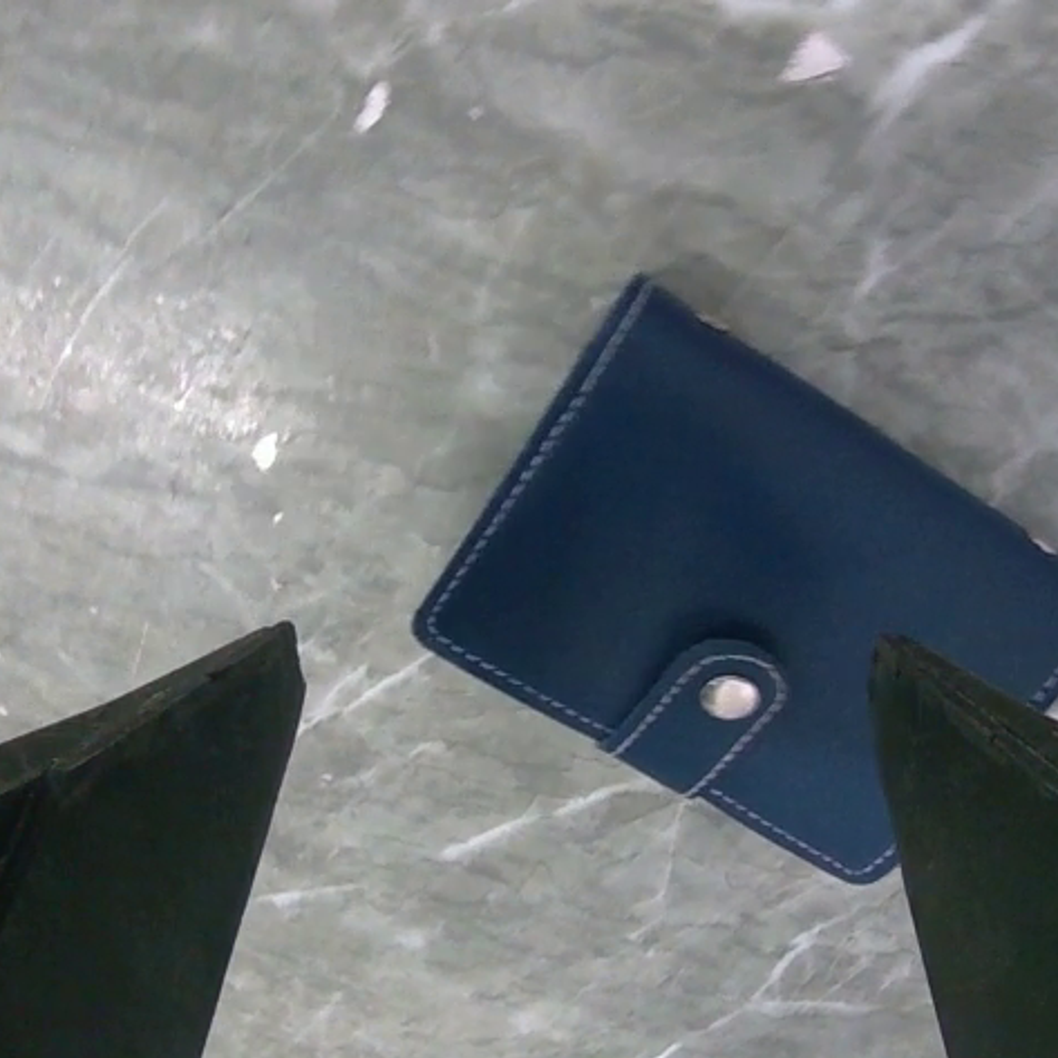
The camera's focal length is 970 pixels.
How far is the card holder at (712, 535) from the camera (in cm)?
17.7
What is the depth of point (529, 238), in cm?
17.2
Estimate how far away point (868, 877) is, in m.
0.191
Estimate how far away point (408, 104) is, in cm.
16.5
